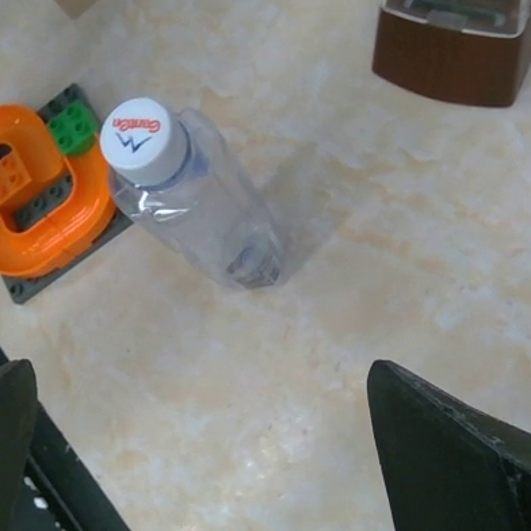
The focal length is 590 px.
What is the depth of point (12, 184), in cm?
43.4
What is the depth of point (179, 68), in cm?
44.2
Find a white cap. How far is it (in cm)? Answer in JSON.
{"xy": [142, 134], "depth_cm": 22.8}
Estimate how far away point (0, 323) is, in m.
0.456
